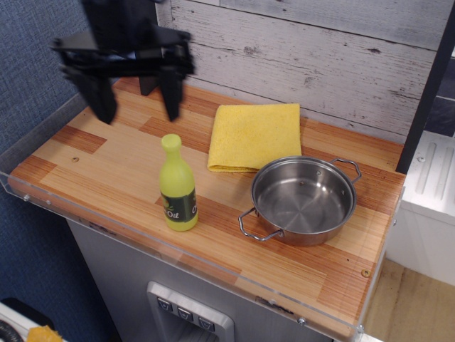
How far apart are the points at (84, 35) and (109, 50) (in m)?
0.034
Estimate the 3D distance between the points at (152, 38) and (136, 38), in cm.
1.1
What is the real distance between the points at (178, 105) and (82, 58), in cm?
7.7
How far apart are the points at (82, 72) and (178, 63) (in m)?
0.070
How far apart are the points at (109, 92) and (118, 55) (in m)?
0.059
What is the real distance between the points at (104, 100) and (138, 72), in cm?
4.1
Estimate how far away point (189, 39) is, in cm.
29.9
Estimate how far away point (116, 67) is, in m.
0.318
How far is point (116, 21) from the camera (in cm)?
28.3
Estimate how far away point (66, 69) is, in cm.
32.2
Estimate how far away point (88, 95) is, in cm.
32.7
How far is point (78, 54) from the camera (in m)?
0.320
